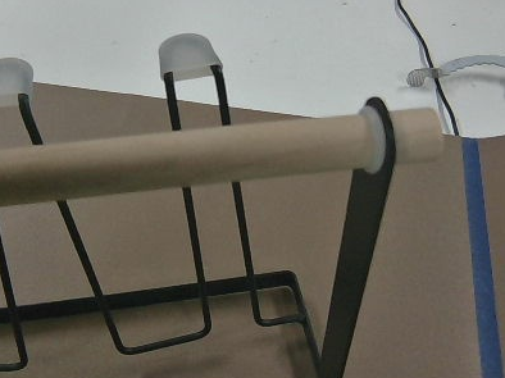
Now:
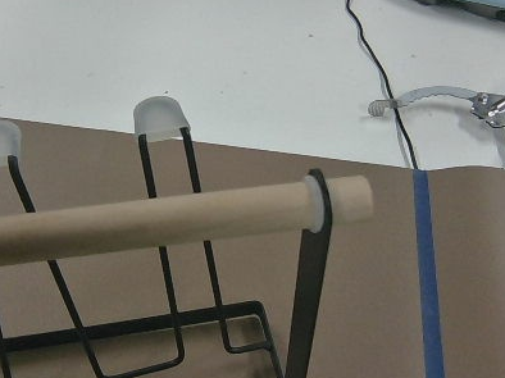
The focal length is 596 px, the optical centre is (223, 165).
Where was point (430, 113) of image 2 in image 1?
[473, 83]
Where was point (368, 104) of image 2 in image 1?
[407, 73]
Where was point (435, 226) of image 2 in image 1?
[486, 195]
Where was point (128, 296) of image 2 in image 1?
[152, 265]
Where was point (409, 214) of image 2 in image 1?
[457, 183]
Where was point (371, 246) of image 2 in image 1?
[415, 216]
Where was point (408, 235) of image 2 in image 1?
[456, 205]
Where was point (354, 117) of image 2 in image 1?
[392, 87]
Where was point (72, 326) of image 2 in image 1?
[91, 293]
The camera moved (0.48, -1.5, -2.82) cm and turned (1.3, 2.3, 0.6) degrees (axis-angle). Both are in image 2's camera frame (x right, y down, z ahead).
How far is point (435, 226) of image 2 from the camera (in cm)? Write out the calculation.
In image 1: (486, 195)
Lens distortion: small
Corrected for the turn = (486, 195) rotated by (-1.3, -2.3, -0.6) degrees = (459, 205)
Shift in x = 459 − 435 = 24 px
Pixels from centre = 459 − 223 = 236 px
Depth = (focal length × move right − pixels from centre × move ahead) / shift = (596 × 0.48 − 236 × (-2.82)) / 24 = (286.08 − (-665.52)) / 24 = 951.6 / 24 = 39.6 cm
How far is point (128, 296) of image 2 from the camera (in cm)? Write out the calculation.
In image 1: (152, 265)
Lens distortion: small
Corrected for the turn = (152, 265) rotated by (-1.3, -2.3, -0.6) degrees = (128, 280)
Shift in y = 280 − 296 = -16 px
Pixels from centre = 280 − 165 = 115 px
Depth = (focal length × move down − pixels from centre × move ahead) / shift = (596 × (-1.5) − 115 × (-2.82)) / (-16) = (-894 − (-324.3)) / (-16) = -569.7 / (-16) = 35.6 cm
